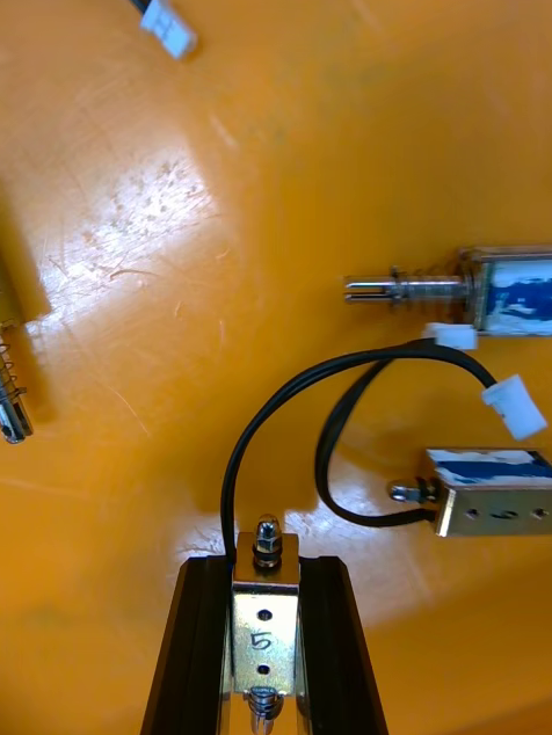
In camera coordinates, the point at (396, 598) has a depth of 12.8 cm.
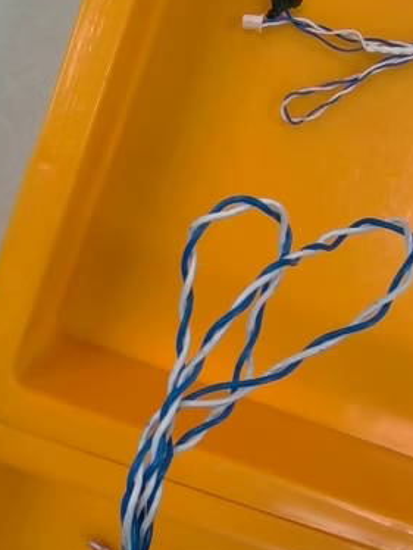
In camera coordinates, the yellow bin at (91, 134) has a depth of 19.1 cm.
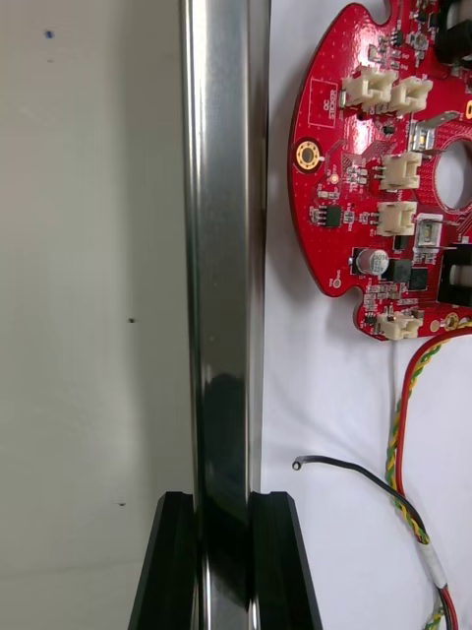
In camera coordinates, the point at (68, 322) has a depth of 12.1 cm.
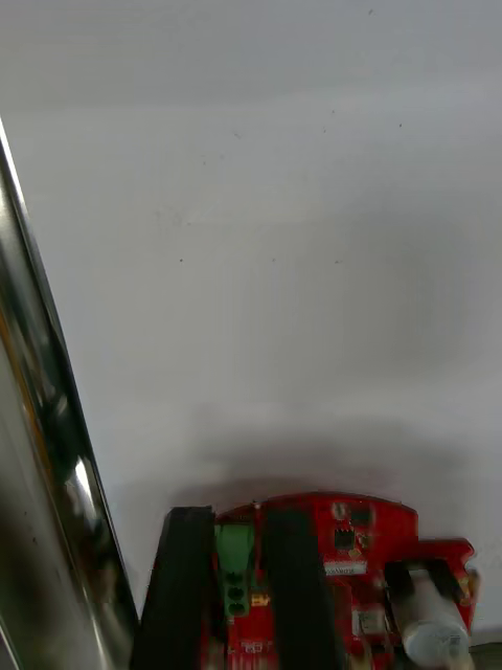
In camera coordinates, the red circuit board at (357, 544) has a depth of 11.6 cm.
